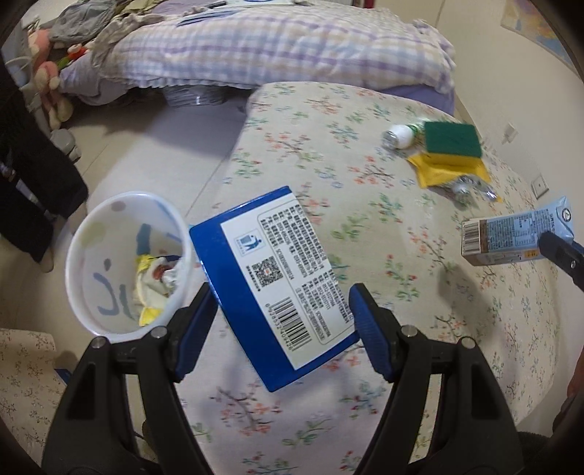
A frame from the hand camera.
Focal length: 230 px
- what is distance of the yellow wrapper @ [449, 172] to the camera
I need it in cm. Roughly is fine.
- About 23 cm from the camera.
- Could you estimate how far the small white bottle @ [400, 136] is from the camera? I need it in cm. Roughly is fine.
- Approximately 26 cm.
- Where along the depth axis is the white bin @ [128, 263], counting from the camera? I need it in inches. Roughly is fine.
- The white bin @ [128, 263] sits about 13 in away.
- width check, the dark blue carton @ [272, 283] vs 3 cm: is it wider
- Yes.
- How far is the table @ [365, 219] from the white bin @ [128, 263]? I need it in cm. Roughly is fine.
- That's roughly 37 cm.
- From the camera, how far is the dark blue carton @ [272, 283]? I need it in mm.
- It's about 100 mm away.
